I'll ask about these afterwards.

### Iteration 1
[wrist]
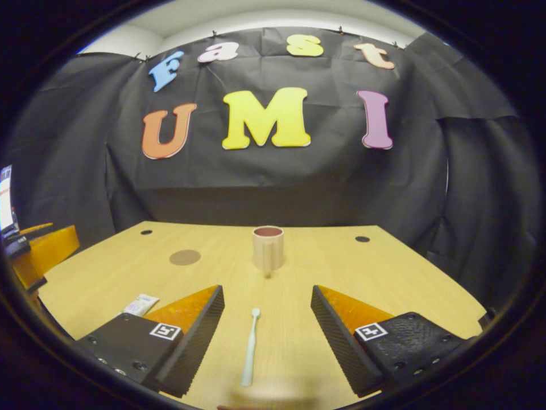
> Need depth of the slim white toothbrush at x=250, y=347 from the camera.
0.177 metres
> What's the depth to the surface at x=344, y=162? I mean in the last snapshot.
0.653 metres

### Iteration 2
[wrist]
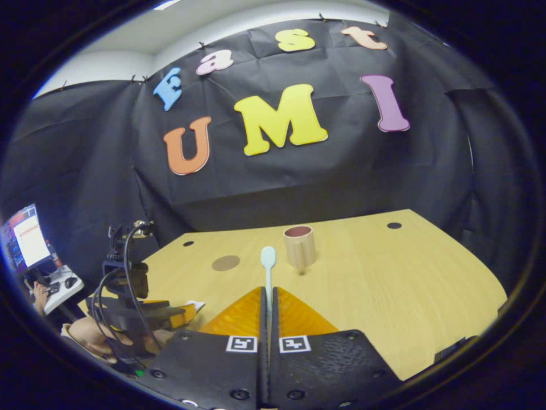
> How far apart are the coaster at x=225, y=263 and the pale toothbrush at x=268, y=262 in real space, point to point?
0.418 metres

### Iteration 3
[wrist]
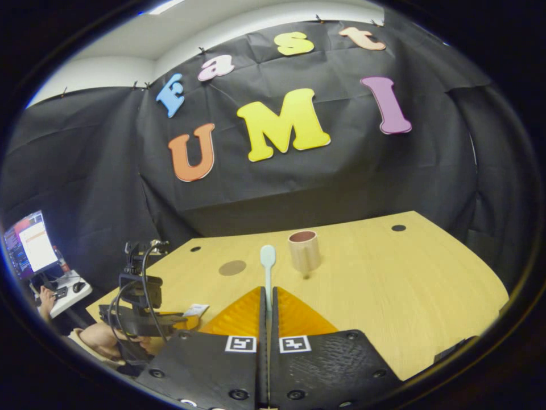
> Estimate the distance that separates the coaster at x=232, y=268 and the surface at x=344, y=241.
0.367 metres
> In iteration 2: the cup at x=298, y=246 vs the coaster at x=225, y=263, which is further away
the coaster
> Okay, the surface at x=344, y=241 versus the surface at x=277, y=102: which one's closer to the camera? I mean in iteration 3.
the surface at x=344, y=241
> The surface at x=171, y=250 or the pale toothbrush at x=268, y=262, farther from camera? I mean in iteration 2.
the surface at x=171, y=250
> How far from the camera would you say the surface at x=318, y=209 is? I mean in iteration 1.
0.717 metres
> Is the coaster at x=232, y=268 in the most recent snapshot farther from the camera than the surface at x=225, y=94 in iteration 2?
no
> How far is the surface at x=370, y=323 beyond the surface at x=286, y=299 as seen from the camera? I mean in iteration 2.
0.087 metres
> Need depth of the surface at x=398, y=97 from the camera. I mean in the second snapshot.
0.474 metres
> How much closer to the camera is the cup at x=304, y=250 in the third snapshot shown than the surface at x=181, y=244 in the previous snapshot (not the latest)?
0.334 metres
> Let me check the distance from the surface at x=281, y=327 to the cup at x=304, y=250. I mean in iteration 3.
0.334 metres
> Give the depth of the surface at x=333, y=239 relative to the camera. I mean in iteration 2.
0.547 metres
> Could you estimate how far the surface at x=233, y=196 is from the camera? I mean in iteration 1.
0.723 metres
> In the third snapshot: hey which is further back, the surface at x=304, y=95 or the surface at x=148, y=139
the surface at x=148, y=139
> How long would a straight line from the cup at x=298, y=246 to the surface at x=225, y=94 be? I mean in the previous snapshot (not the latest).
0.823 metres
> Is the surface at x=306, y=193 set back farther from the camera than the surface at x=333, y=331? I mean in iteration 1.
yes
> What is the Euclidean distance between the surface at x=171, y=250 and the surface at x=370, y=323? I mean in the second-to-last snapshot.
0.778 metres
